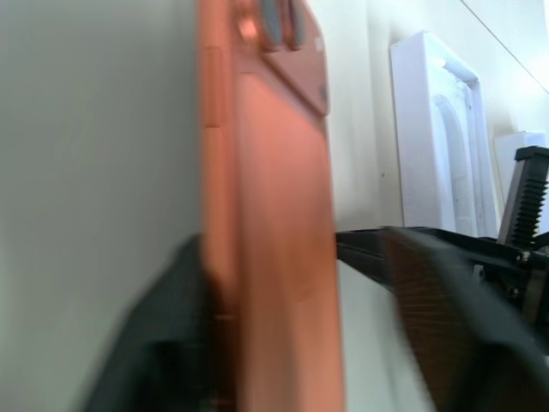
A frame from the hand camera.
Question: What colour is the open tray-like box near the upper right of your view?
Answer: The open tray-like box is white.

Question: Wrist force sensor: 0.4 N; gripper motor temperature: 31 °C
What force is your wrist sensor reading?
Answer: 0.4 N

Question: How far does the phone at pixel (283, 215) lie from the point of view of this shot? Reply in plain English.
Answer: Around 12cm.

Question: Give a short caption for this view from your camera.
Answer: Close-up beside a gripper on a pale surface

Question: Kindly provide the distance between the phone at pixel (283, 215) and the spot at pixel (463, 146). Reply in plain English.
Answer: About 21cm, straight-line.

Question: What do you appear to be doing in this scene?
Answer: Handling a phone

